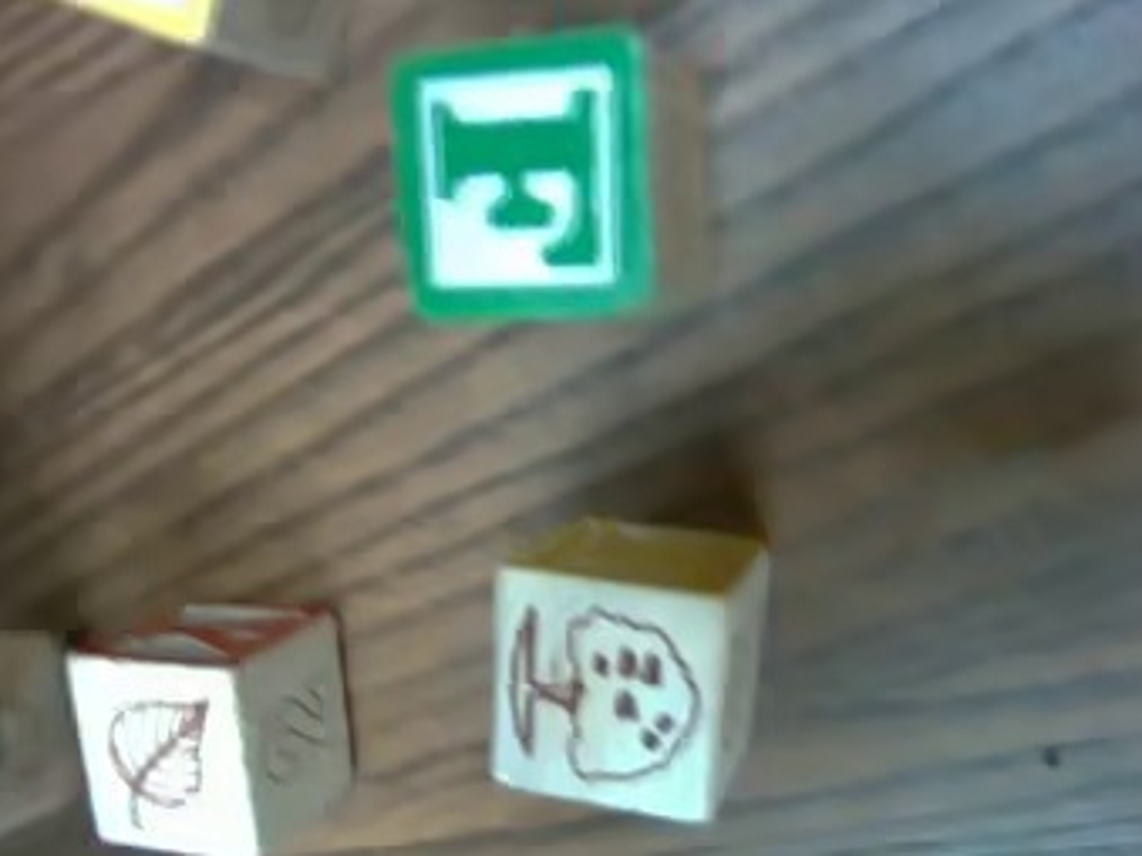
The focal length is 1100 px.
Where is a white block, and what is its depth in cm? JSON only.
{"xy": [207, 695], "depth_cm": 15.4}
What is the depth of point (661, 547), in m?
0.15
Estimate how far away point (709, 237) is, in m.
0.15
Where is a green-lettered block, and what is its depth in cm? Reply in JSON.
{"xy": [544, 123], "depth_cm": 11.9}
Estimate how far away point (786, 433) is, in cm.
15.0
